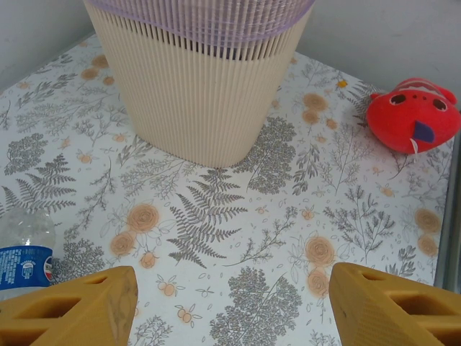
Which way across the photo must the blue-label bottle be dragged so that it reaches the red toy? Answer right or left.
Right.
Would the fingertips move past the red toy with the gripper advancing 0.8 metres? (Y/N)
Y.
Determine whether the blue-label bottle is down or up from the red toy in the image.
Down.
